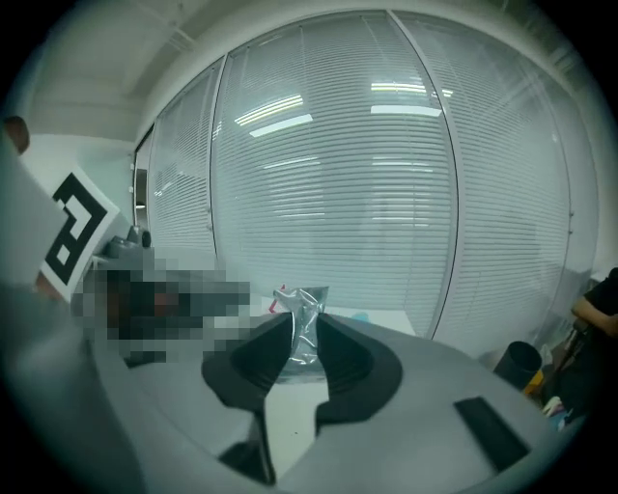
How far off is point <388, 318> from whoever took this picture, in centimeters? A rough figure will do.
43 centimeters

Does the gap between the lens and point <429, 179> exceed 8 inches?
Yes

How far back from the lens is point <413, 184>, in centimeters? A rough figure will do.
41 centimeters

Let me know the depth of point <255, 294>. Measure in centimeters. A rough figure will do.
70 centimeters

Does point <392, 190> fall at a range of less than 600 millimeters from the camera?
Yes

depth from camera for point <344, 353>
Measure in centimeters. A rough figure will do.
7 centimeters

